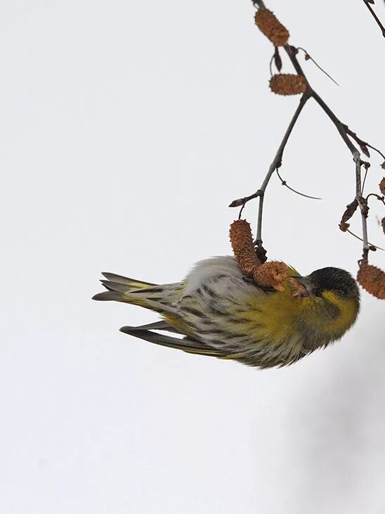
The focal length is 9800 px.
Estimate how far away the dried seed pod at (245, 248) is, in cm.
392.0
